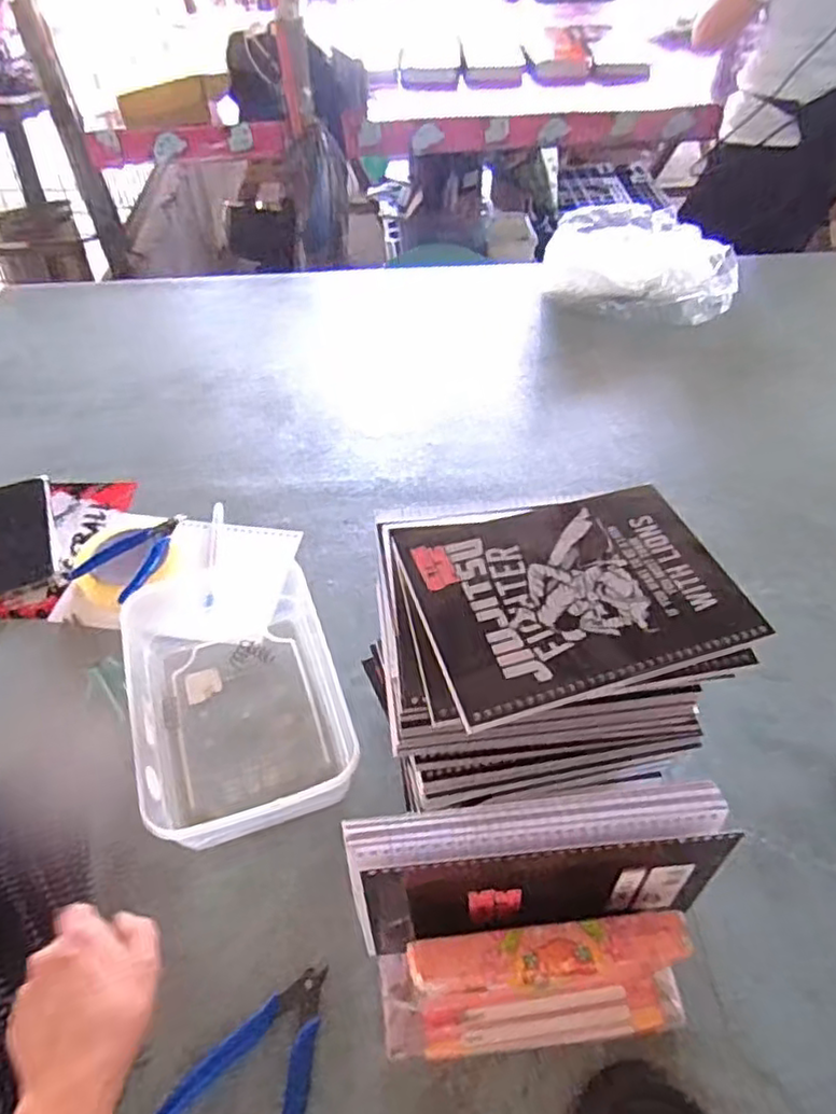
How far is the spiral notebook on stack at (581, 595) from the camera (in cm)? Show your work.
Edge pixels: (431, 645), (718, 560)
Physical span ≈ 19.1 cm
Apparent span = sqrt((718 - 431)^2 + (645 - 560)^2) = 299 px
Focal length ≈ 700 px
Distance from the camera = focal length * physical span / apparent span = 700 * 19.1 / 299 = 44.7 cm
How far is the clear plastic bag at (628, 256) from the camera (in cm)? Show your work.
Edge pixels: (546, 247), (739, 283)
Physical span ≈ 30.4 cm
Apparent span = sqrt((739 - 546)^2 + (283 - 247)^2) = 196 px
Distance from the camera = focal length * physical span / apparent span = 700 * 30.4 / 196 = 108.6 cm
